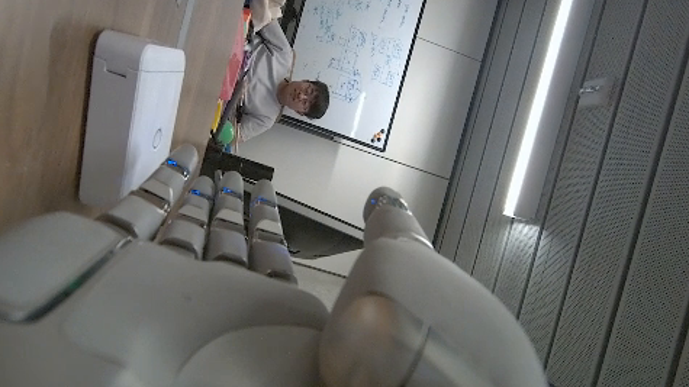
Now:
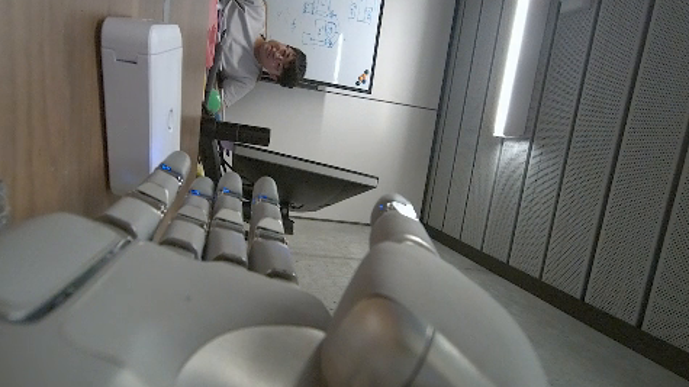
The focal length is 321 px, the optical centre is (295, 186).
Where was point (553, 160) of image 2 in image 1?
[563, 248]
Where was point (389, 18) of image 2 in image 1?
[410, 84]
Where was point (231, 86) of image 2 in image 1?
[249, 122]
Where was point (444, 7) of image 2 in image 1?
[465, 84]
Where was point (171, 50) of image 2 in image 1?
[169, 72]
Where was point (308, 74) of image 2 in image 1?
[325, 122]
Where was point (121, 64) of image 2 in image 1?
[110, 75]
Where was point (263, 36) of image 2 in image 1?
[287, 81]
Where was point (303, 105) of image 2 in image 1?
[316, 152]
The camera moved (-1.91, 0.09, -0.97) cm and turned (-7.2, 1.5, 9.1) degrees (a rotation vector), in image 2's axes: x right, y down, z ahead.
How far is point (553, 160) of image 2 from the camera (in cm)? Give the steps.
In image 1: (563, 248)
Lens distortion: small
With the camera's turn undone = (563, 248) rotated by (7.2, -1.5, -9.1) degrees = (550, 165)
Parallax in y = 165 - 160 = 5 px, too small to triangulate
Estimated depth ~ 150.6 cm
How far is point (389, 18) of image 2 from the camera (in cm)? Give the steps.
In image 1: (410, 84)
Lens distortion: small, but non-square pixels can throw off triangulation
Estimated depth ~ 216.4 cm
